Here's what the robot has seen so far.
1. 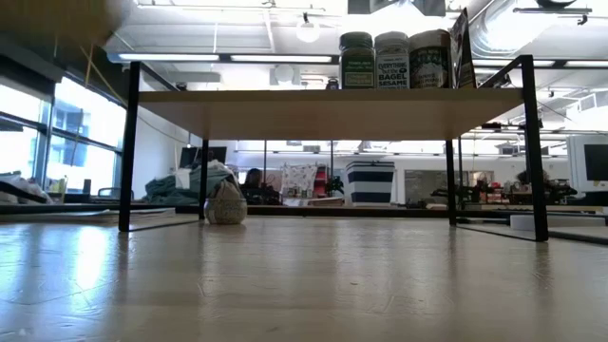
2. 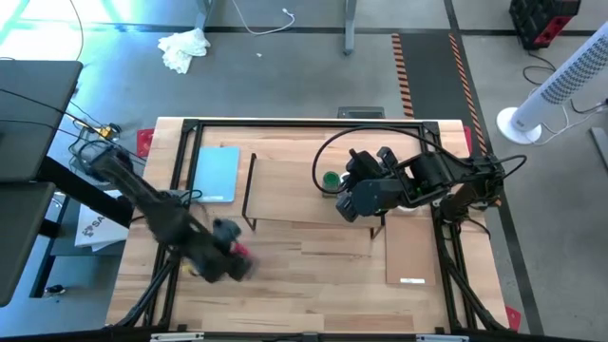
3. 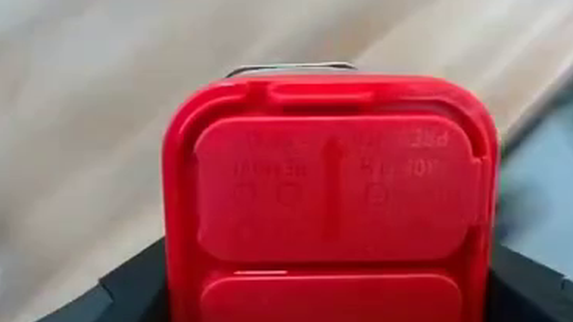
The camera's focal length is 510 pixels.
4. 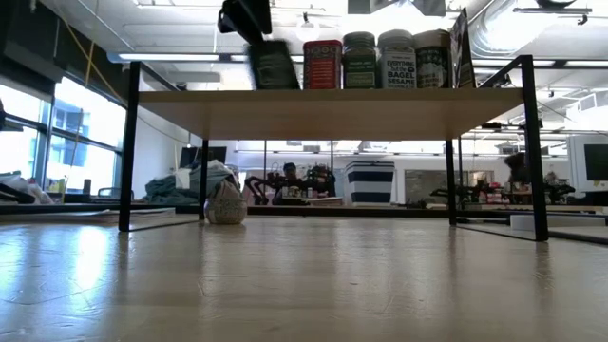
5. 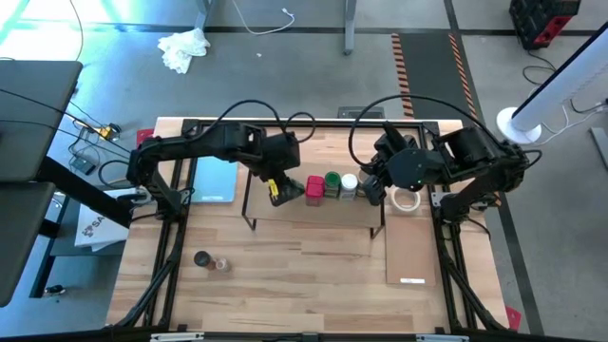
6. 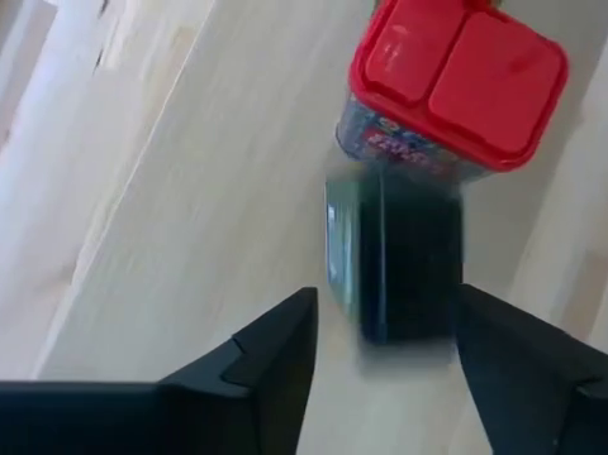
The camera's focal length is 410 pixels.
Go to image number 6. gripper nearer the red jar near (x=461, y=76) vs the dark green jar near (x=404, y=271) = The dark green jar.
